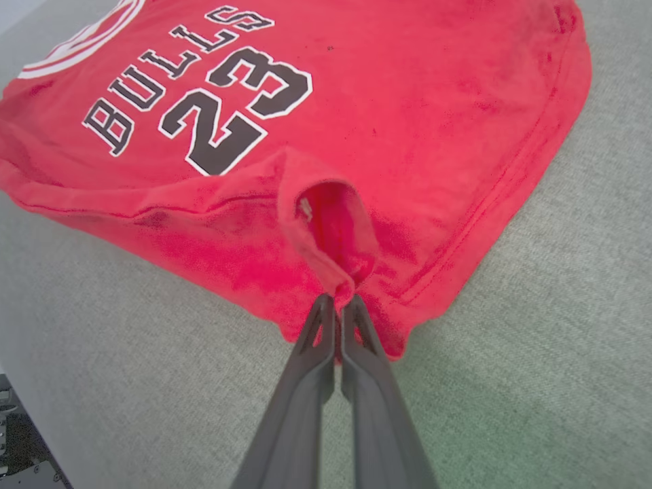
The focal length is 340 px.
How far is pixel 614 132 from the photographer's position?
164mm

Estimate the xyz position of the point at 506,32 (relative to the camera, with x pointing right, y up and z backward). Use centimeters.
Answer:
(10.0, 11.7, -18.8)

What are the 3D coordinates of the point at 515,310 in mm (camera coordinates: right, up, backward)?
(78, -27, -134)

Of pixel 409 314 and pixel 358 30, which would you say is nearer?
pixel 409 314

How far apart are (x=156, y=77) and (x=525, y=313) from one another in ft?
0.935

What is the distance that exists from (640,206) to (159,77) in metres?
0.304

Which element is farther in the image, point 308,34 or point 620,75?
point 308,34

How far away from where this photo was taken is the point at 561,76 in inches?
7.16

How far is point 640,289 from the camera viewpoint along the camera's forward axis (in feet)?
0.416

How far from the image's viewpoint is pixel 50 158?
0.748 feet

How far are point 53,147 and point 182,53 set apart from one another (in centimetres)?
11.8

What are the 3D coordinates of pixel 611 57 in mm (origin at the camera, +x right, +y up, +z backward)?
(168, 110, -193)

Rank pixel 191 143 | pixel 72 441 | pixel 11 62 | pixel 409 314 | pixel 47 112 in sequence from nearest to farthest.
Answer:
pixel 409 314 → pixel 72 441 → pixel 191 143 → pixel 47 112 → pixel 11 62

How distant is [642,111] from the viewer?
16.8 centimetres

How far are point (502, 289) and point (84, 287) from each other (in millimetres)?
227

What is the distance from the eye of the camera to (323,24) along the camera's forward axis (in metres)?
0.247

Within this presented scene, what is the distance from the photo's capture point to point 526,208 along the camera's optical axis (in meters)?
0.153

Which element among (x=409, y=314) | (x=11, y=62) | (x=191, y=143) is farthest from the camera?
(x=11, y=62)

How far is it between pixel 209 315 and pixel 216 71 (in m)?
0.176

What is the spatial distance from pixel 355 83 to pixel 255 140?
70 millimetres

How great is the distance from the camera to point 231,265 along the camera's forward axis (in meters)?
0.151

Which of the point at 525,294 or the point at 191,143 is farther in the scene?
the point at 191,143

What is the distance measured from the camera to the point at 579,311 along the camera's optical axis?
12.8 cm
